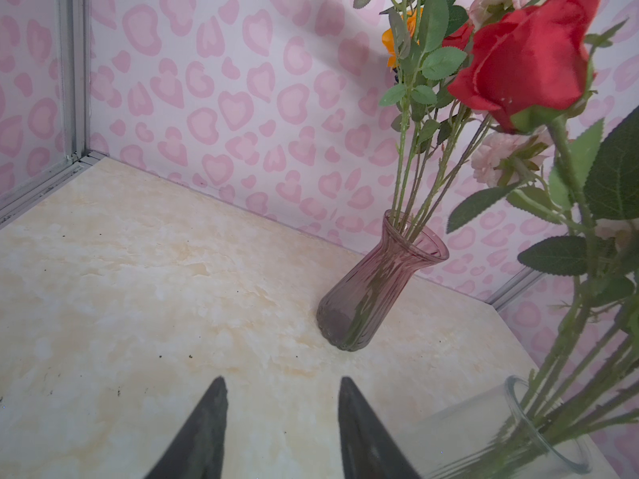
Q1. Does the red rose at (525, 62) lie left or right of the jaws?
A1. right

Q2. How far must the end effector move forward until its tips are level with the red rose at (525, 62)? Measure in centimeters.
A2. 8.2

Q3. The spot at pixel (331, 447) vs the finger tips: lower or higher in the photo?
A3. lower

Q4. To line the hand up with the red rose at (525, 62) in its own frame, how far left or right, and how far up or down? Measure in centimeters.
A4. 11.5 right / 10.0 up

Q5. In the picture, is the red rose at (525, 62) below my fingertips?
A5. no

